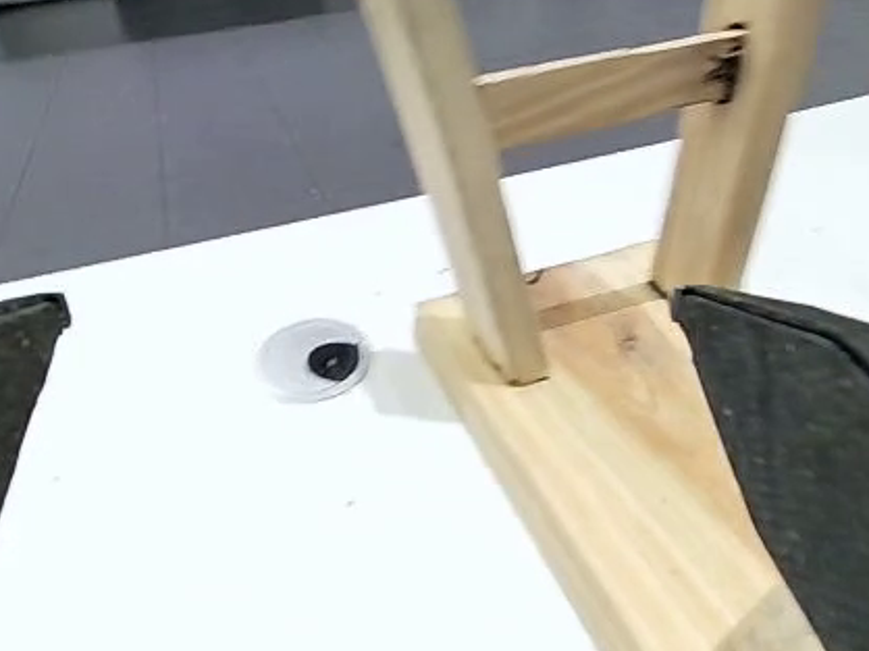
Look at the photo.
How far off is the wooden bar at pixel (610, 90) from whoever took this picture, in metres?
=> 0.243
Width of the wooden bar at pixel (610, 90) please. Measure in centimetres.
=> 2.9
